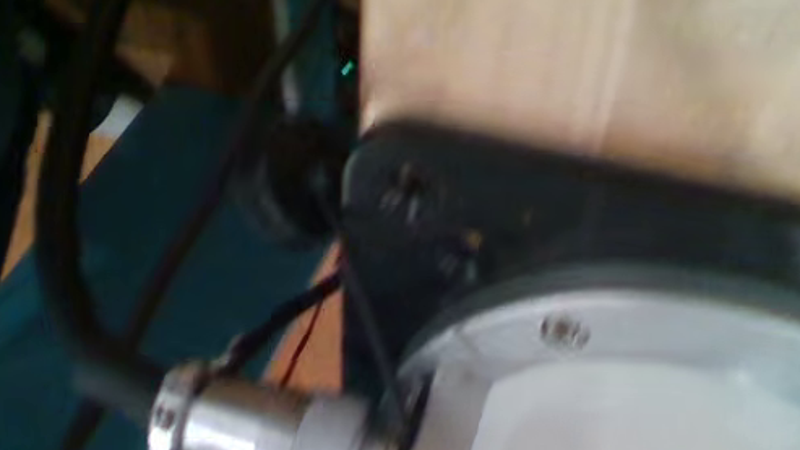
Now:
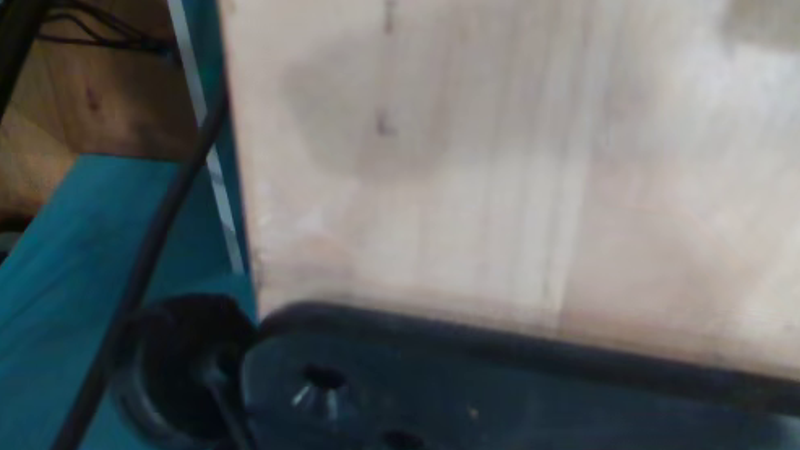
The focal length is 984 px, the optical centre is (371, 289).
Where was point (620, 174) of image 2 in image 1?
[662, 3]
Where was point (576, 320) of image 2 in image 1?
[617, 141]
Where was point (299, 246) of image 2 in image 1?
[400, 63]
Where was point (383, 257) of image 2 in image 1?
[467, 75]
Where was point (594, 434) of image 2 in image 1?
[625, 239]
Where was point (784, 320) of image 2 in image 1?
[787, 141]
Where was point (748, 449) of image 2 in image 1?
[750, 255]
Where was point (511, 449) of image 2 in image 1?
[557, 253]
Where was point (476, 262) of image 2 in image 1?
[541, 81]
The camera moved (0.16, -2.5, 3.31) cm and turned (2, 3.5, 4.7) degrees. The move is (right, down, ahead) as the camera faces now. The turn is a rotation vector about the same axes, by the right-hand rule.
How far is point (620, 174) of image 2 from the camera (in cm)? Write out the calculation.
Same point in image 1: (662, 3)
Lens distortion: small
Corrected for the turn = (662, 3) rotated by (-2, -3.5, -4.7) degrees = (573, 24)
Parallax in y = 24 - 174 = -150 px
Pixels from centre = 24 - 289 = -265 px
Depth = (focal length * move down - pixels from centre * move ahead) / parallax = (984 * (-2.5) - (-265) * 3.31) / (-150) = (-2460 - (-877.15)) / (-150) = -1582.85 / (-150) = 10.6 cm
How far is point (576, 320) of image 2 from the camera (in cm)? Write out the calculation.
Same point in image 1: (617, 141)
Lens distortion: small
Corrected for the turn = (617, 141) rotated by (-2, -3.5, -4.7) degrees = (542, 161)
Parallax in y = 161 - 320 = -159 px
Pixels from centre = 161 - 289 = -128 px
Depth = (focal length * move down - pixels from centre * move ahead) / parallax = (984 * (-2.5) - (-128) * 3.31) / (-159) = (-2460 - (-423.68)) / (-159) = -2036.32 / (-159) = 12.8 cm
